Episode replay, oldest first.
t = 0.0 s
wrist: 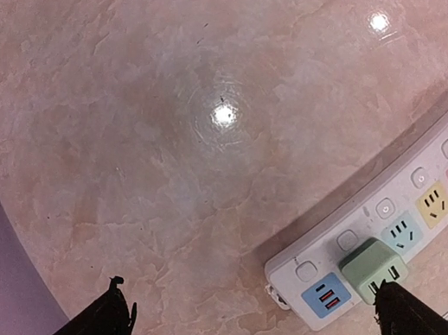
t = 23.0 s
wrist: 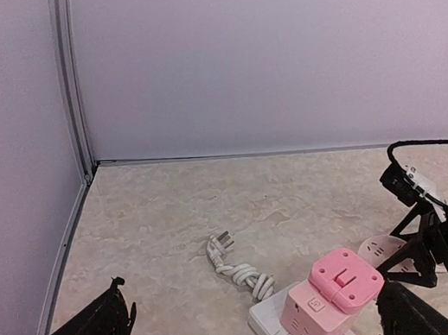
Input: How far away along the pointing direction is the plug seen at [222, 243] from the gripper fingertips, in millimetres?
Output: 261 mm
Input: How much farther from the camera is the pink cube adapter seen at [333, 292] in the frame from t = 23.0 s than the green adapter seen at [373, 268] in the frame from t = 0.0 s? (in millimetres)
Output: 58 mm
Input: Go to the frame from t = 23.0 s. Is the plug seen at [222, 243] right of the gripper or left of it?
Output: Left
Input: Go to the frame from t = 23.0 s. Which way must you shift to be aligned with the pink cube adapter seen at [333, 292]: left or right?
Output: Right
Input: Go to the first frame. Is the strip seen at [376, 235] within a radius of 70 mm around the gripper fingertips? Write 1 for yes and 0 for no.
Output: 0
